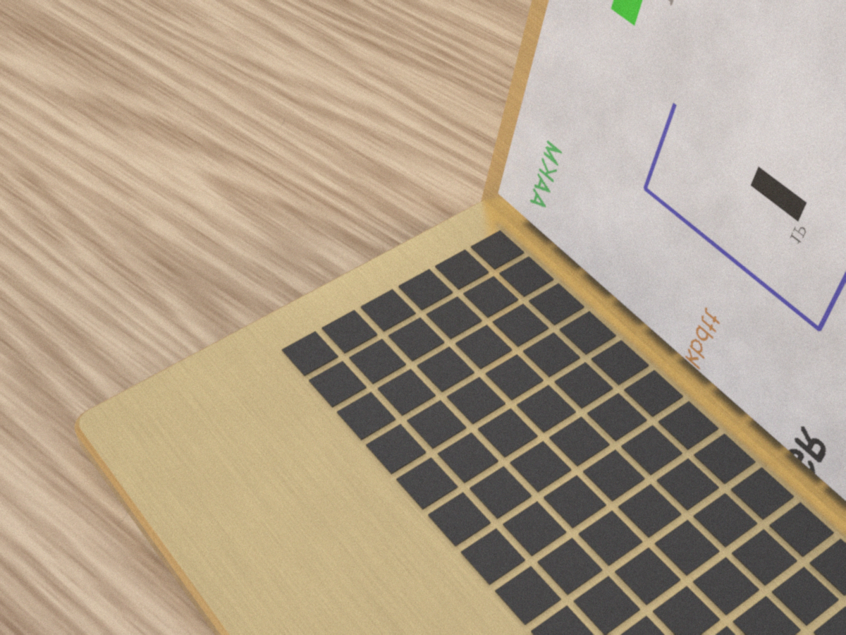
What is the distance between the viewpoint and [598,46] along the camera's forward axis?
0.502 m

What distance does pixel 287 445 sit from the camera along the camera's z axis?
49.9cm

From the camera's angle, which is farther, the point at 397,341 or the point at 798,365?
the point at 397,341

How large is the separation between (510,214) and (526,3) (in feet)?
0.571

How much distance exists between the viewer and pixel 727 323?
0.494 m

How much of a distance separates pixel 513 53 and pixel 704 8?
224 mm

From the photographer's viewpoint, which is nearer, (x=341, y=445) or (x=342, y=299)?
(x=341, y=445)

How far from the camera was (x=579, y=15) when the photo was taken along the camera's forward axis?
1.656 feet

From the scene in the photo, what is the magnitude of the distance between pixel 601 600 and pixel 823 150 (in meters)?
0.167

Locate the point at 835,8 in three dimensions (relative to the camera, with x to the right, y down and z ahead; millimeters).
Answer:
(128, -96, 416)

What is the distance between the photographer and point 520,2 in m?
0.701

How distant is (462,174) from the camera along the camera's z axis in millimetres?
614

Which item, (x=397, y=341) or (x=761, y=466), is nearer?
(x=761, y=466)

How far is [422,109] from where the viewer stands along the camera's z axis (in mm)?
644

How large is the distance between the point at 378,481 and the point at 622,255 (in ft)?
0.434

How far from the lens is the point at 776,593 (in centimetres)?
46.0

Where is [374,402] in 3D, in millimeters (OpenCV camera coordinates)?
(-19, 32, 511)

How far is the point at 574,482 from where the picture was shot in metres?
0.489

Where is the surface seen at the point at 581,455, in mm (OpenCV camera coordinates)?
(59, 51, 496)

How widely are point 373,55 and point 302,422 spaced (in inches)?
9.37

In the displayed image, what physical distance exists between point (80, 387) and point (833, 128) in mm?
298
